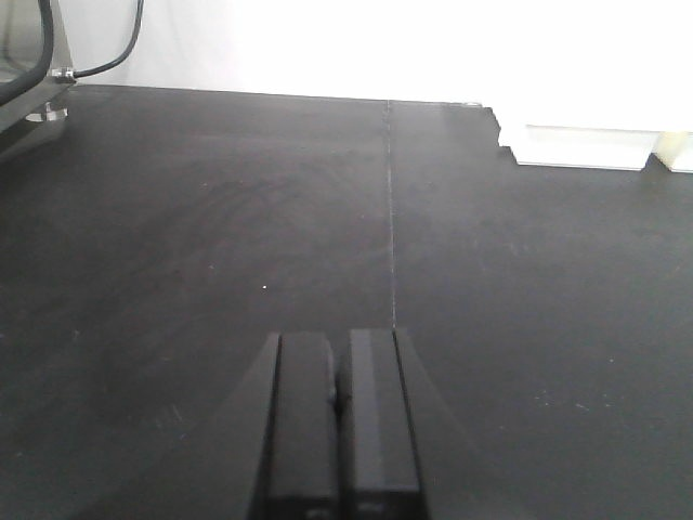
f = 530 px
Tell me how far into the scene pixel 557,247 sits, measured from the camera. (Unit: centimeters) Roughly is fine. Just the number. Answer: 44
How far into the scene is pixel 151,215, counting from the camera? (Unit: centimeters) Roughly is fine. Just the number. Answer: 47
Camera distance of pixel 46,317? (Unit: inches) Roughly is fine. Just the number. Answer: 14
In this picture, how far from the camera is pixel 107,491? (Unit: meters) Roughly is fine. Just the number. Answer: 0.25
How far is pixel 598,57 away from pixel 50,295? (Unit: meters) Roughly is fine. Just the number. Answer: 0.70
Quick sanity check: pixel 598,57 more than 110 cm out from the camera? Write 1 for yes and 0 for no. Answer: 0
